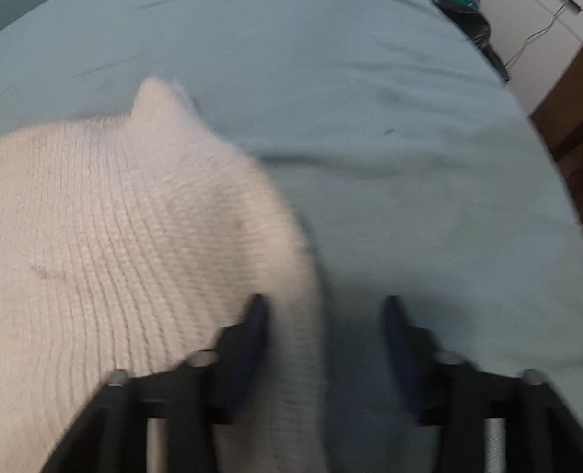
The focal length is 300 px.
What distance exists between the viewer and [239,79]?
13.2 cm

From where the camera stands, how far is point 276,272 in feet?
0.34

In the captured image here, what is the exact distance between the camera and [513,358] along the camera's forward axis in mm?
100

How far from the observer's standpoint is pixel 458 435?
0.04 meters

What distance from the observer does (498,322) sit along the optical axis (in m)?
0.11

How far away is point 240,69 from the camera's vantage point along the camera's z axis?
134 mm

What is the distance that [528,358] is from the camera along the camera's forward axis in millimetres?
101

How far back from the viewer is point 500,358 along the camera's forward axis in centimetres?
10.0

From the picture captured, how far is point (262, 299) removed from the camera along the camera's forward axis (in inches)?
3.99
